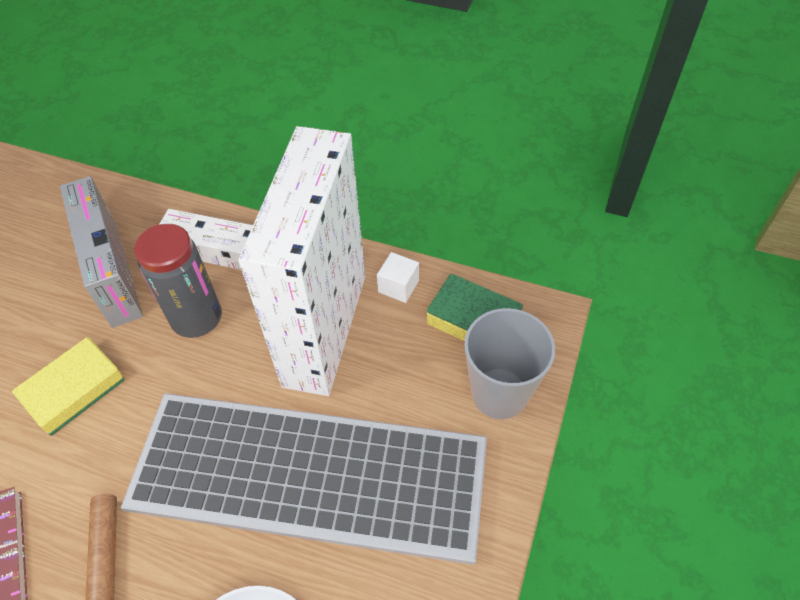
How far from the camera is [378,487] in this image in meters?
0.717

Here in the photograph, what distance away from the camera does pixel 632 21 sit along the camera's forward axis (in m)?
2.471

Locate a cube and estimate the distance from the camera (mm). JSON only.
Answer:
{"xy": [398, 277], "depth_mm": 837}

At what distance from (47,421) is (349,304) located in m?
0.346

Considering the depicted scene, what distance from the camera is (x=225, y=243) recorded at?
87.3 centimetres

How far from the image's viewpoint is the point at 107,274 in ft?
2.577

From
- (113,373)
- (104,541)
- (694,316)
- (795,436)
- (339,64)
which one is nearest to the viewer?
(104,541)

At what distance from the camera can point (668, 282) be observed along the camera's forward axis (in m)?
1.836

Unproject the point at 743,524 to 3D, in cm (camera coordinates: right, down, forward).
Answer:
(71.9, 47.0, 148.1)

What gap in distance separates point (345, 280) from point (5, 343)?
16.54 inches

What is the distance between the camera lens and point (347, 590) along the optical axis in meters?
0.675

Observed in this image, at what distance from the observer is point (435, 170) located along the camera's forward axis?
81.92 inches

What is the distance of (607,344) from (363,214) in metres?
0.749

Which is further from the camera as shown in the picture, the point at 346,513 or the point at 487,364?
the point at 487,364

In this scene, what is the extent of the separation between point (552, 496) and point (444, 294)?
860 millimetres

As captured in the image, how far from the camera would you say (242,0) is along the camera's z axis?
8.492ft

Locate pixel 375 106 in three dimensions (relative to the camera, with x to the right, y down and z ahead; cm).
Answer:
(-7.8, -61.4, 224.5)

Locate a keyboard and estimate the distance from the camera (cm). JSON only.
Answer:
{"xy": [312, 477], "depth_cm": 72.1}

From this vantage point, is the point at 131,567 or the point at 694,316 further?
the point at 694,316
